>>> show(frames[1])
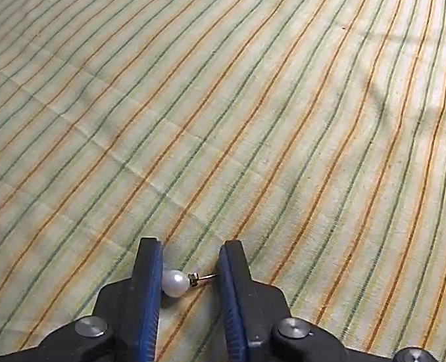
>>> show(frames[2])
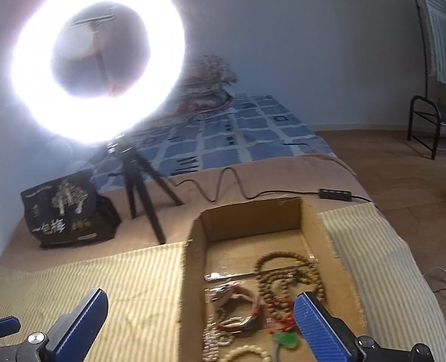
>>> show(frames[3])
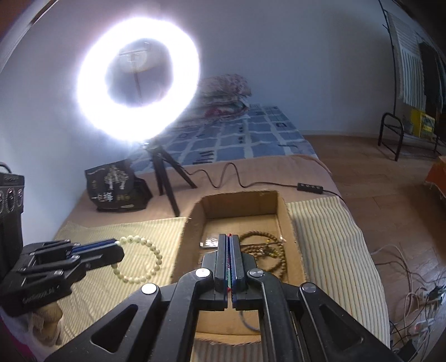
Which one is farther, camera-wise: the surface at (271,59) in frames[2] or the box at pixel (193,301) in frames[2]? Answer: The surface at (271,59) in frames[2], it's more distant.
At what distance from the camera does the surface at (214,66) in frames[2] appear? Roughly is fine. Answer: It's roughly 991mm from the lens.
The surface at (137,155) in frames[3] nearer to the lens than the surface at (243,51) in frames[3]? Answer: yep
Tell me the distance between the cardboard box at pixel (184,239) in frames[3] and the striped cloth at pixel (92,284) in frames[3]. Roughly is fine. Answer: Roughly 272mm in a straight line.
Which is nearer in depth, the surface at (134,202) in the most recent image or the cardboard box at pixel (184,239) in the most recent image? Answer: The cardboard box at pixel (184,239) in the most recent image sits closer.
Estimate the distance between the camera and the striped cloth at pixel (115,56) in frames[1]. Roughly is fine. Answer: Estimated at 164mm.
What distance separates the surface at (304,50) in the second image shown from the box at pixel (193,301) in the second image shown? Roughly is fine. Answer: I get 1659mm.
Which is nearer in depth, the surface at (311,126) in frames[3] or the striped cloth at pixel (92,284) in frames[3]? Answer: Pretty sure it's the striped cloth at pixel (92,284) in frames[3].
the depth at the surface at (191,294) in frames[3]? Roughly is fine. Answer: About 62mm from the camera.
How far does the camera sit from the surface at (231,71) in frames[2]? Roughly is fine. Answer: It's roughly 1044mm from the lens.
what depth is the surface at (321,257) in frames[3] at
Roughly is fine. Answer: Around 251mm.
